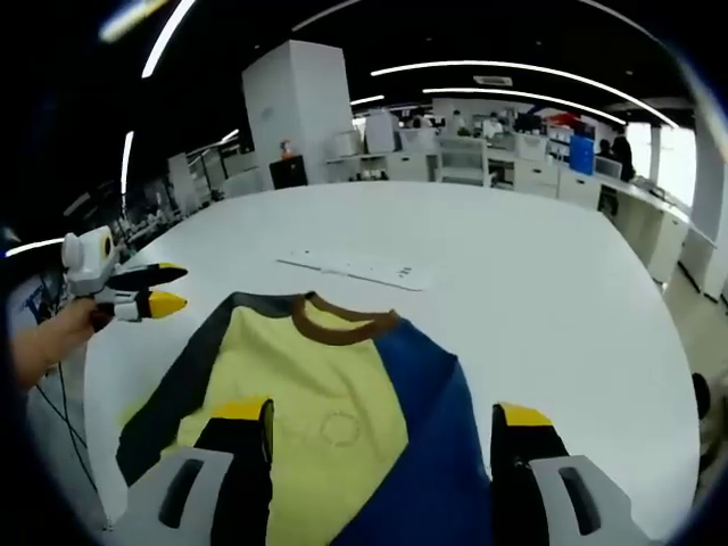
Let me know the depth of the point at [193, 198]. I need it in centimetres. about 405.8 cm
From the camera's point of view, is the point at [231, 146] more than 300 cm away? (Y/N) Y
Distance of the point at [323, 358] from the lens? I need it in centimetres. about 23.6 cm
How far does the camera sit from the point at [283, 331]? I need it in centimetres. about 27.5 cm
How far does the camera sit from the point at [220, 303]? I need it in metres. about 0.355 m
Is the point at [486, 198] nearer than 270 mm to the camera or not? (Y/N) N
